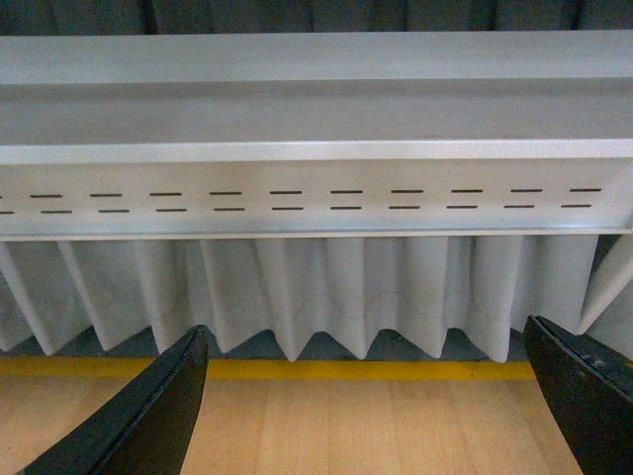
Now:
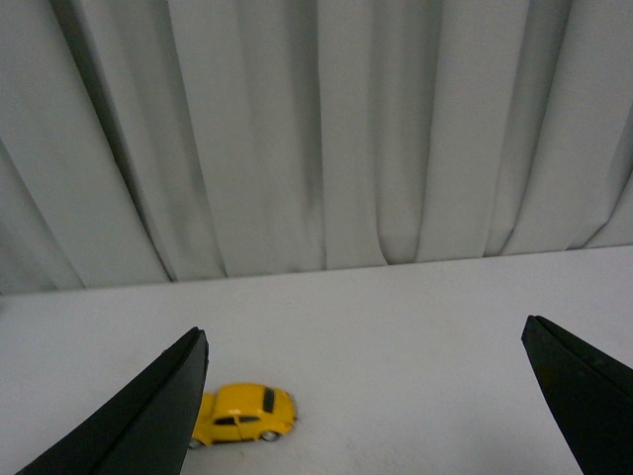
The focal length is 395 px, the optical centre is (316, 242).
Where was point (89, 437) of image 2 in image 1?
on the gripper
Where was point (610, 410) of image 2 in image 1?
on the gripper
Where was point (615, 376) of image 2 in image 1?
on the gripper
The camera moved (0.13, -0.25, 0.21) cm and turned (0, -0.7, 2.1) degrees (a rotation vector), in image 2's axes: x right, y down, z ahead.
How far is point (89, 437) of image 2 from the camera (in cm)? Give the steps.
Match in image 1: it moves with the camera, so can't triangulate
Depth ≈ 6.8 cm
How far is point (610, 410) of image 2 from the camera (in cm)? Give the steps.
Match in image 1: it moves with the camera, so can't triangulate
Depth ≈ 7.0 cm
